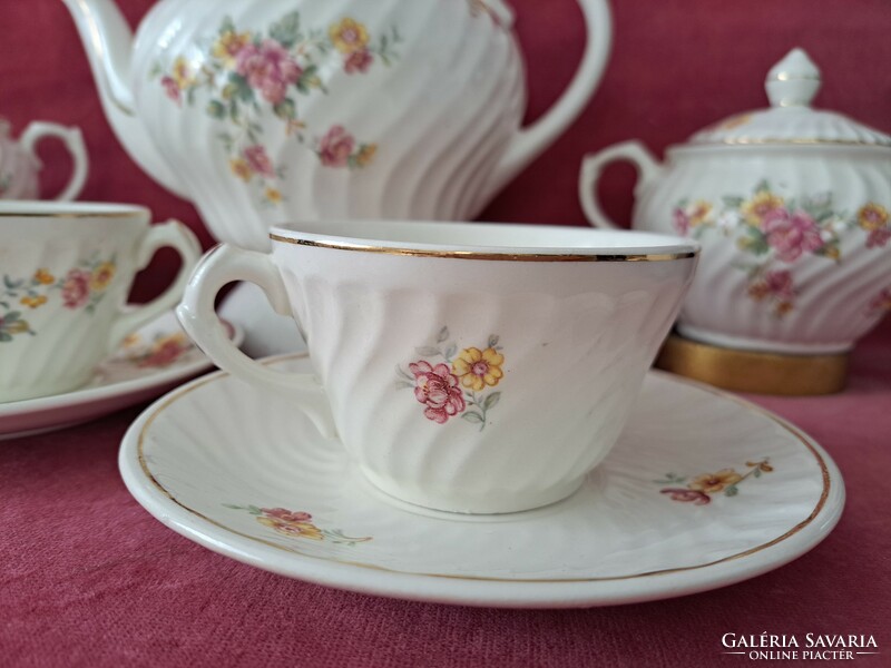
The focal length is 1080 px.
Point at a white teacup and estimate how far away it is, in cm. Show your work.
Location: (458, 346)
Opposite edges: (182, 320), (649, 360)
Apparent span = √((649 − 182)² + (360 − 320)²) = 469 px
True span ≈ 9.4 cm
Depth = focal length × true span / apparent span = 1080 × 9.4 / 469 = 21.6 cm
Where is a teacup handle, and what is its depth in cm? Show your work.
Location: (223, 346)
Opposite edges: (203, 257), (330, 438)
Apparent span = √((330 − 203)² + (438 − 257)²) = 221 px
True span ≈ 4.8 cm
Depth = focal length × true span / apparent span = 1080 × 4.8 / 221 = 23.5 cm
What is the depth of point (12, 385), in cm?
28.2
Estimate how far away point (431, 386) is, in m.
0.215
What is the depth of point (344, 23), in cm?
29.5
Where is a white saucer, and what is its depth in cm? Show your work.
Location: (492, 556)
Opposite edges: (130, 489), (838, 517)
Apparent span = √((838 − 130)² + (517 − 489)²) = 709 px
True span ≈ 14.5 cm
Depth = focal length × true span / apparent span = 1080 × 14.5 / 709 = 22.1 cm
